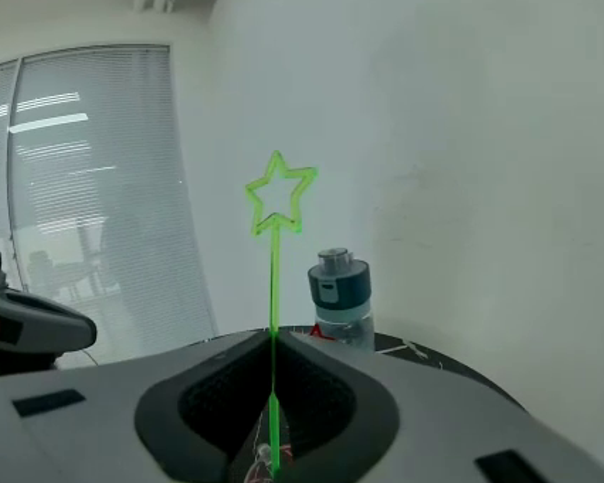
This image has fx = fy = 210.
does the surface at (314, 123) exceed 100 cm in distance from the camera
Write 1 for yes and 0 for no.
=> 0
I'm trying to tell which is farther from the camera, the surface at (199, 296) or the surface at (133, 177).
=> Looks like the surface at (199, 296).
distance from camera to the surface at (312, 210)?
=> That's 65.3 cm.
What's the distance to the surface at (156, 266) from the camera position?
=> The depth is 106.9 cm.
